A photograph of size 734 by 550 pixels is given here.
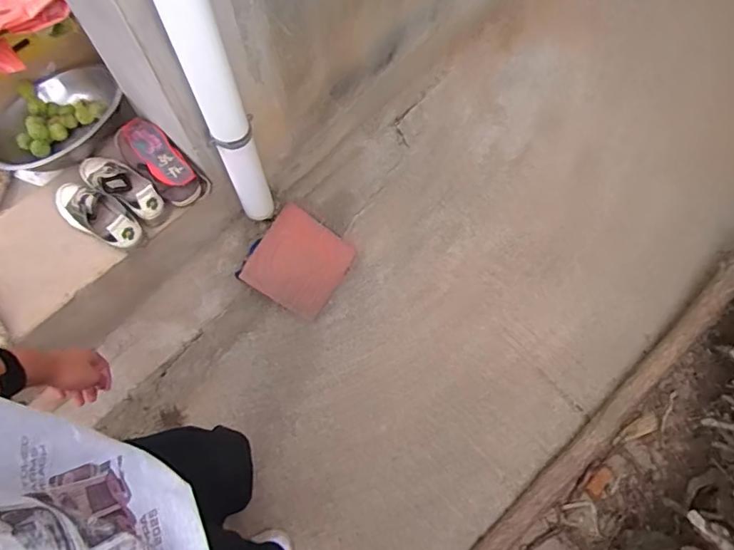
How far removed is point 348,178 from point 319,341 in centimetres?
47.8

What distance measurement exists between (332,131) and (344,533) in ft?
3.557

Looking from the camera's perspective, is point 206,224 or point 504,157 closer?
point 206,224

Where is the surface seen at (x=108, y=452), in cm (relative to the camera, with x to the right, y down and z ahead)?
(-24.8, 17.1, 48.1)

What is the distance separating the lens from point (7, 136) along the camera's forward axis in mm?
1143

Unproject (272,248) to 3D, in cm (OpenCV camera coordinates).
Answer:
(-24.9, -7.1, 132.2)

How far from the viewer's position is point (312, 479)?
1.363 m

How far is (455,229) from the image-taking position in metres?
1.468

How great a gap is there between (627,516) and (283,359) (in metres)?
0.965

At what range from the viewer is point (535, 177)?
4.870 ft

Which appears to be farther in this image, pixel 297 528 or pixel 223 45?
pixel 297 528

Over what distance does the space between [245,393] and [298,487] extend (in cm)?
29.6

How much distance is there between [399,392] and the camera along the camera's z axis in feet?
4.527

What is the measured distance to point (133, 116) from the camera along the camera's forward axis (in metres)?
1.145

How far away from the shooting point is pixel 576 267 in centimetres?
140.7

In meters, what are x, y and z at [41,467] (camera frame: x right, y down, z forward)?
(-0.259, 0.153, 0.399)

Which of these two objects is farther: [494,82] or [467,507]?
[494,82]

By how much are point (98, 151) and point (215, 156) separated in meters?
0.309

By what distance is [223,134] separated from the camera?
94.4 cm

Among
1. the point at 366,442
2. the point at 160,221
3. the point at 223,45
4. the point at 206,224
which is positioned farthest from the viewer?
the point at 366,442

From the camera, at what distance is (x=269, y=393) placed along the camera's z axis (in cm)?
142.0

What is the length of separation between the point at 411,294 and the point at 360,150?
1.450ft

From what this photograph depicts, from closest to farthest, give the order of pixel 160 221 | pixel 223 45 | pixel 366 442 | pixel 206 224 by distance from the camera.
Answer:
pixel 223 45 → pixel 160 221 → pixel 206 224 → pixel 366 442
